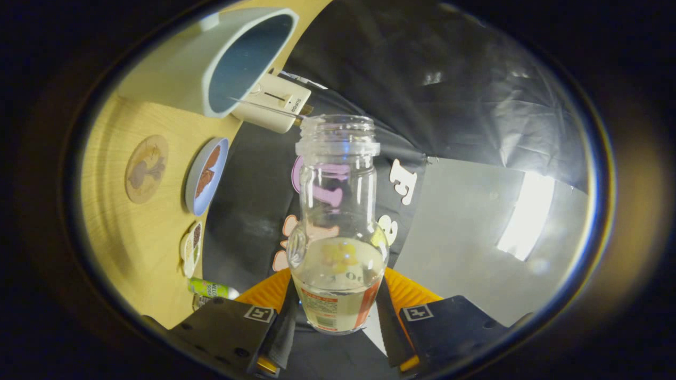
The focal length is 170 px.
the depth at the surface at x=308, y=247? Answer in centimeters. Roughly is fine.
9
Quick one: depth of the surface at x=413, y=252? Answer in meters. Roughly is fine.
1.43
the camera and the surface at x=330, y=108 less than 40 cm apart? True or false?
False
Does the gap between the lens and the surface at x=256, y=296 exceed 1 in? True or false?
True
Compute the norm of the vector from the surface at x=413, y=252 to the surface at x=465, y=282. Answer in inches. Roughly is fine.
26
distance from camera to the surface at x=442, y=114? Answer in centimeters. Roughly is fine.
75
